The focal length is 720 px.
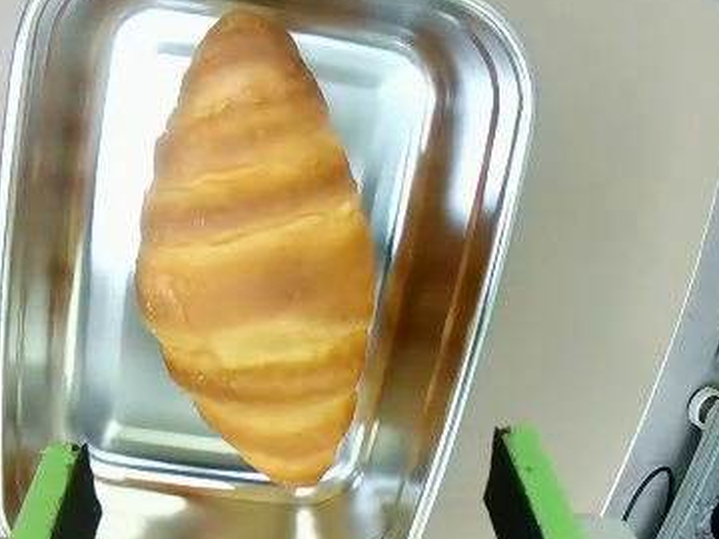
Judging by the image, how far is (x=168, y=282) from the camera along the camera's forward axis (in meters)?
0.181

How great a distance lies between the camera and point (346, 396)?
209 millimetres

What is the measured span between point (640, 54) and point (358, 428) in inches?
6.50

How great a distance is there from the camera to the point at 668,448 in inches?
56.61

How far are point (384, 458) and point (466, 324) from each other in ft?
0.219

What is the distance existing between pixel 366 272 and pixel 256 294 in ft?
0.106

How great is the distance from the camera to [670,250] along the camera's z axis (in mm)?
261

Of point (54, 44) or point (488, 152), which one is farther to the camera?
point (488, 152)

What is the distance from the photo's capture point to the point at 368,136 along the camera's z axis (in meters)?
0.225

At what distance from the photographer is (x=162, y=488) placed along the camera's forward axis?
238mm

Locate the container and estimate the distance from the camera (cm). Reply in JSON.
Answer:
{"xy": [464, 144], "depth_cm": 19.9}

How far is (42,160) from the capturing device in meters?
0.174

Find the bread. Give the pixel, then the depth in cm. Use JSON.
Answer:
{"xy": [254, 244], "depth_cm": 17.8}

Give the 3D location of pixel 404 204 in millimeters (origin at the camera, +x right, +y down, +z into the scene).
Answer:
(15, -21, 230)

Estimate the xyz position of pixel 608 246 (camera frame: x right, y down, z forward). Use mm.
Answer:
(92, -8, 254)

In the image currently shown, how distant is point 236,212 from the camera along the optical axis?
0.575ft

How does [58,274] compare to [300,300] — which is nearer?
[300,300]

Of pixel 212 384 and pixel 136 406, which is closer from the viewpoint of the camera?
pixel 212 384

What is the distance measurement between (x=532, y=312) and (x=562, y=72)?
3.33 inches
